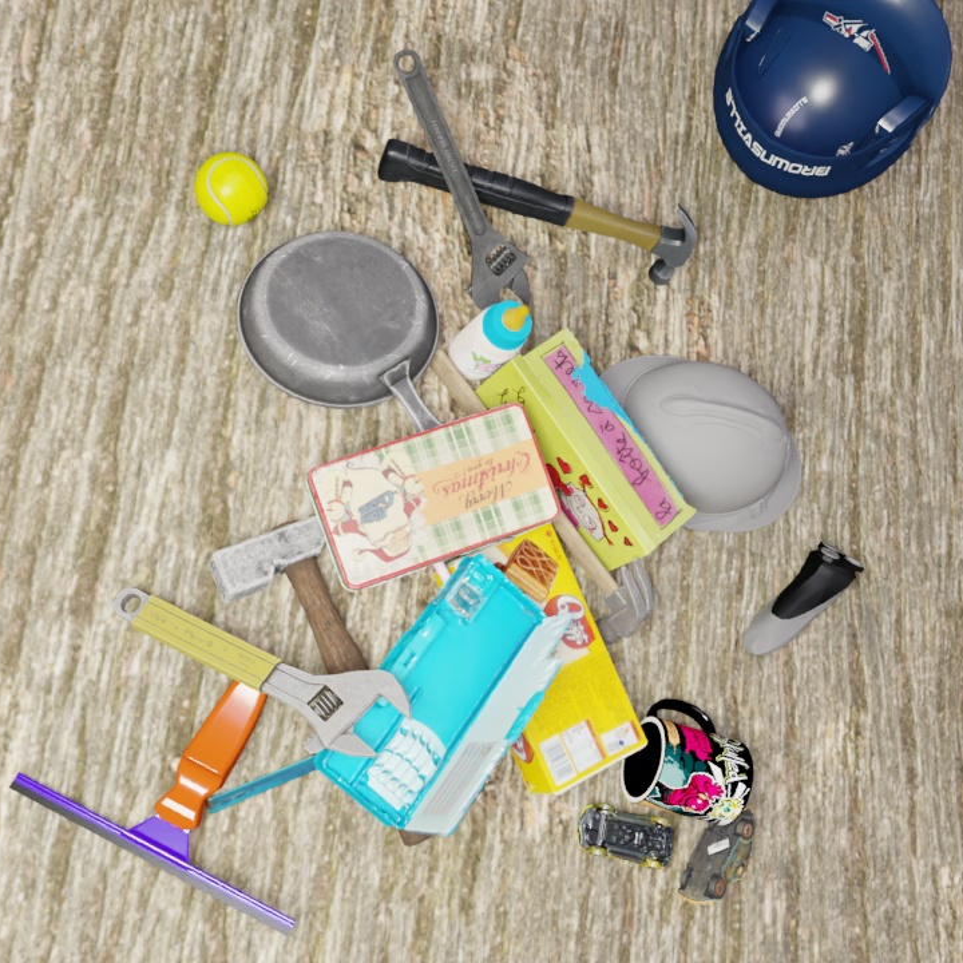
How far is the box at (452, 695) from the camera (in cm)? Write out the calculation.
Edges: (525, 594), (371, 814)
Physical span ~ 22.0 cm
Apparent span = sqrt((525 - 371)**2 + (814 - 594)**2) = 269 px
Focal length ~ 1230 px
Distance from the camera = focal length * physical span / apparent span = 1230 * 22.0 / 269 = 100.6 cm
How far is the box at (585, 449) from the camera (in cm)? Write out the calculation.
Edges: (517, 356), (658, 547)
Physical span ~ 22.8 cm
Apparent span = sqrt((658 - 517)**2 + (547 - 356)**2) = 237 px
Distance from the camera = focal length * physical span / apparent span = 1230 * 22.8 / 237 = 118.3 cm
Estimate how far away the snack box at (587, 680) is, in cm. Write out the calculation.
Edges: (494, 546), (592, 776)
Physical span ~ 23.3 cm
Apparent span = sqrt((592 - 494)**2 + (776 - 546)**2) = 250 px
Distance from the camera = focal length * physical span / apparent span = 1230 * 23.3 / 250 = 114.6 cm
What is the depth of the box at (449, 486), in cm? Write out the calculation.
Edges: (323, 532), (542, 458)
Physical span ~ 20.2 cm
Apparent span = sqrt((542 - 323)**2 + (532 - 458)**2) = 231 px
Distance from the camera = focal length * physical span / apparent span = 1230 * 20.2 / 231 = 107.6 cm
